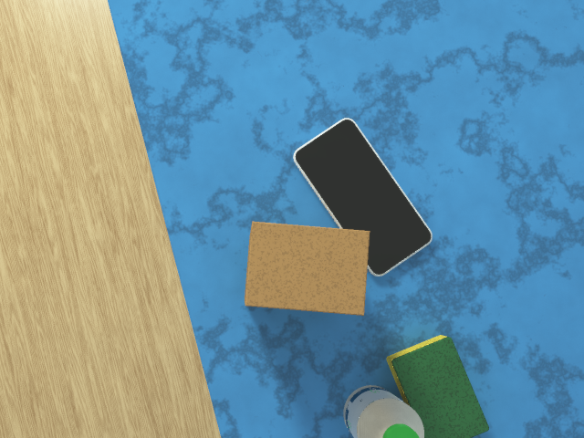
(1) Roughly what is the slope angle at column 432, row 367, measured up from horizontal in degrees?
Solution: Roughly 0 degrees
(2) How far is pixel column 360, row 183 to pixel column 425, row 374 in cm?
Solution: Roughly 21 centimetres
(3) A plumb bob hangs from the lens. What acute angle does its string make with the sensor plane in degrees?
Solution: Roughly 84 degrees
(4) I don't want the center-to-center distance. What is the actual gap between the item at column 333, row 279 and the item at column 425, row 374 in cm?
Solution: Roughly 7 centimetres
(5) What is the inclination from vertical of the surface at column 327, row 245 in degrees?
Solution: Roughly 90 degrees
